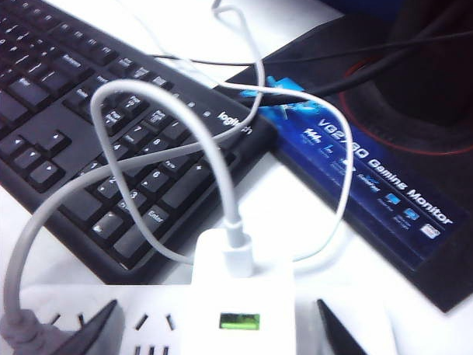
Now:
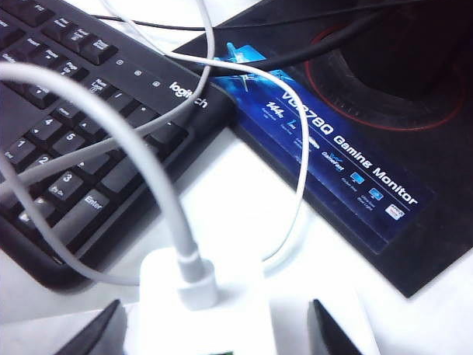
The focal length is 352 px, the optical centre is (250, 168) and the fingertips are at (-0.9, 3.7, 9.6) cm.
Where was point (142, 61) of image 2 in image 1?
[195, 94]
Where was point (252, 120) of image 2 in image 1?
[291, 144]
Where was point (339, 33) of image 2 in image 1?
[373, 66]
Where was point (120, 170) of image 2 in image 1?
[178, 188]
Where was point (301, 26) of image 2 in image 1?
[335, 59]
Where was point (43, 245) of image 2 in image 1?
[113, 252]
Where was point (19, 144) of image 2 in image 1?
[92, 165]
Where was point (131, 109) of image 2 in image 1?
[186, 135]
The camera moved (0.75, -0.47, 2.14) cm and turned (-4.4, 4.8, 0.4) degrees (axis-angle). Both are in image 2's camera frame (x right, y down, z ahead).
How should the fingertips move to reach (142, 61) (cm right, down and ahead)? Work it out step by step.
Match in image 1: (195, 94)
Lens distortion: small
Without the rotation = (195, 94) rotated by (4.4, -4.8, -0.4) degrees = (162, 64)
Shift in x = 162 - 142 = 20 px
Pixels from centre = 162 - 250 = -88 px
Depth = (focal length * move right - pixels from centre * move ahead) / shift = (352 * 0.75 - (-88) * 2.14) / 20 = (264 - (-188.32)) / 20 = 452.32 / 20 = 22.6 cm
Right of the camera = (x - centre x) * depth / focal length = (142 - 250) * 22.6 / 352 = -6.9 cm
Down from the camera = (y - centre y) * depth / focal length = (61 - 168) * 22.6 / 352 = -6.9 cm
Offset = (right, down, depth) - fingertips = (-6.9, -6.9, 22.6) - (-0.9, 3.7, 9.6) = (-6.0, -10.6, 13.0) cm
Between the fingers? no
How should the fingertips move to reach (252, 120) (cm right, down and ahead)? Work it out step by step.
Match in image 1: (291, 144)
Lens distortion: small
Without the rotation = (291, 144) rotated by (4.4, -4.8, -0.4) degrees = (261, 117)
Shift in x = 261 - 252 = 9 px, too small to triangulate
Depth by eye: about 23.1 cm
Right of the camera = (x - centre x) * depth / focal length = (252 - 250) * 23.1 / 352 = 0.1 cm
Down from the camera = (y - centre y) * depth / focal length = (120 - 168) * 23.1 / 352 = -3.2 cm
Offset = (right, down, depth) - fingertips = (0.1, -3.2, 23.1) - (-0.9, 3.7, 9.6) = (1.0, -6.9, 13.5) cm
Between the fingers? no
